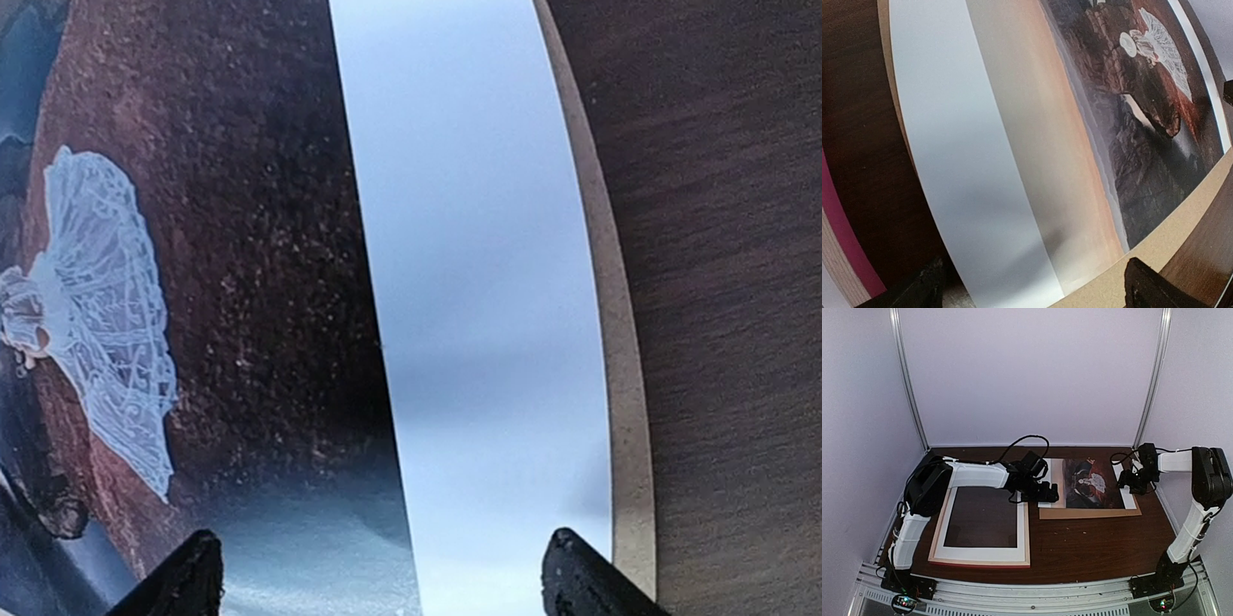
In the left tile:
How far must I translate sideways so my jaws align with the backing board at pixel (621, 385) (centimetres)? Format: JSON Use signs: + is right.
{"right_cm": 5.3}
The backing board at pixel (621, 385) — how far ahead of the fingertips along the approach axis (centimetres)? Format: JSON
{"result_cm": 2.2}
